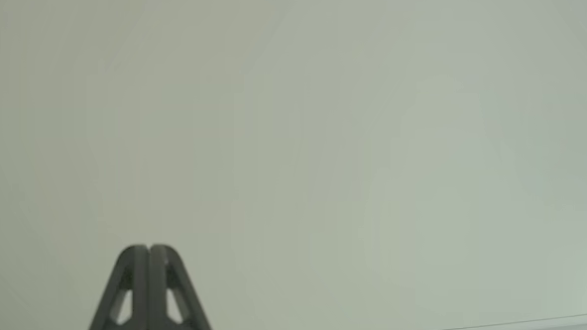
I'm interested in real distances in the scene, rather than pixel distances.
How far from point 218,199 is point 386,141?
0.787 ft

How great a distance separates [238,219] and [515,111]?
39.1 centimetres

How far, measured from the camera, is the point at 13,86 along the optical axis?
0.564 m

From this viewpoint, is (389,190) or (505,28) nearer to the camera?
(505,28)

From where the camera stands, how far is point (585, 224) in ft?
2.847

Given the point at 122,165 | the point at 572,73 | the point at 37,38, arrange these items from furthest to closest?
the point at 572,73
the point at 122,165
the point at 37,38

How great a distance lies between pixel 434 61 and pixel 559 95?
18.4 cm

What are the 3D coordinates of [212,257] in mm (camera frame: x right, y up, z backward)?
(-124, -144, -754)

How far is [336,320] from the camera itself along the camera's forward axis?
0.872 m

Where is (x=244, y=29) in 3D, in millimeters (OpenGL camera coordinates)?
(-61, 162, -609)

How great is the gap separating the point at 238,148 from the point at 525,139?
39.1 cm

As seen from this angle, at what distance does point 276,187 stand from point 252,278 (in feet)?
0.562

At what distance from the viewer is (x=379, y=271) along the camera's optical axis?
83.5 cm

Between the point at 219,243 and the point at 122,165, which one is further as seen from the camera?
the point at 219,243

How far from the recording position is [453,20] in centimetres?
66.7

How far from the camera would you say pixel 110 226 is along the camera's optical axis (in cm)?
68.8

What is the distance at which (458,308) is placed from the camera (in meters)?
0.909

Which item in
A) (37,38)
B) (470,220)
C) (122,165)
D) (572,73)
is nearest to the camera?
(37,38)

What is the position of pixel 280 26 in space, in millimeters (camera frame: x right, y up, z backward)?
(-19, 164, -619)

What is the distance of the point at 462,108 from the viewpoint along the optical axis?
725mm

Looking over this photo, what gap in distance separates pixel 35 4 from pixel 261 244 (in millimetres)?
459

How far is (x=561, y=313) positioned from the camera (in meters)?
0.962

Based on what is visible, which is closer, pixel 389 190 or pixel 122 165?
pixel 122 165
